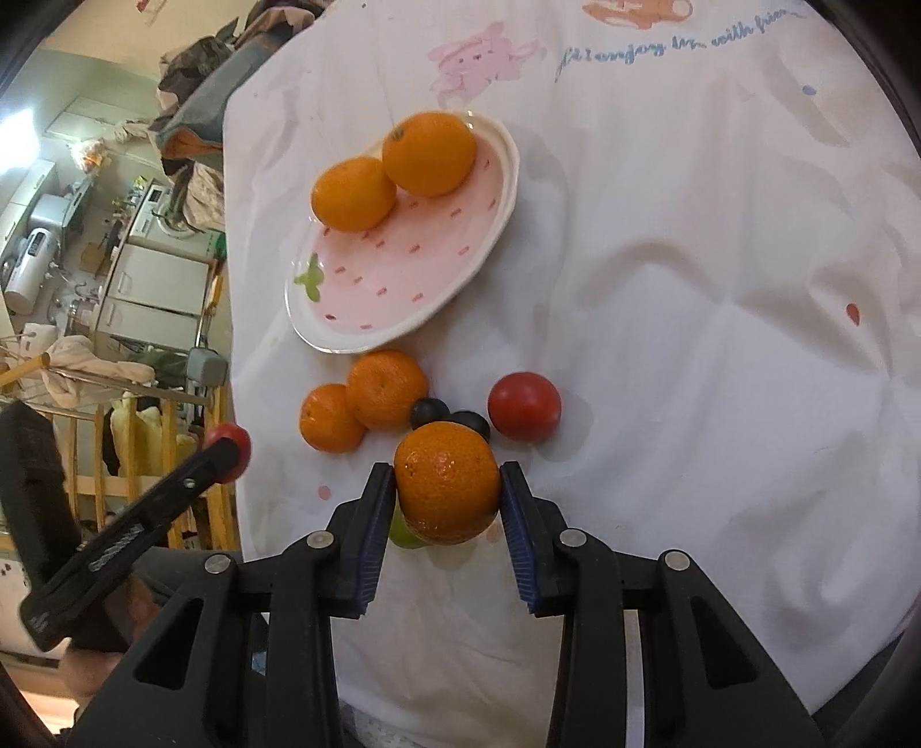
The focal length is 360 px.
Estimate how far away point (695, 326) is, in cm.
11.7
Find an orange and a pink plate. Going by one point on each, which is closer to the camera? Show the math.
Orange: at (448, 482), depth ≈ 10.4 cm
Pink plate: at (403, 277), depth ≈ 22.4 cm
Compare the depths: 10.4 < 22.4
Closer: orange
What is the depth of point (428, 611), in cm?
15.7
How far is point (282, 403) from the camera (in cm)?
24.8
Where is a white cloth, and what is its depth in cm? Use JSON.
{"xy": [691, 346], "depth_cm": 11.7}
